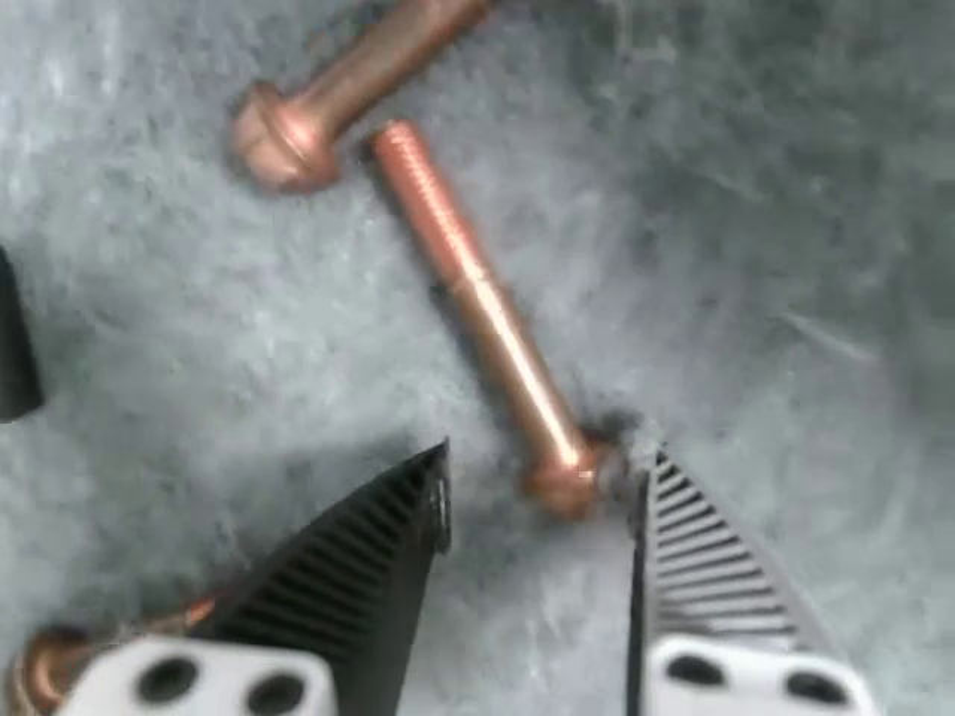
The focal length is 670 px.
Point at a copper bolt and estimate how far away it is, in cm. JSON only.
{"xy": [561, 478], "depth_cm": 12.4}
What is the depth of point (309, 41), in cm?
11.4
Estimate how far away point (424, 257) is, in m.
0.12
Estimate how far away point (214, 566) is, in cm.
14.8
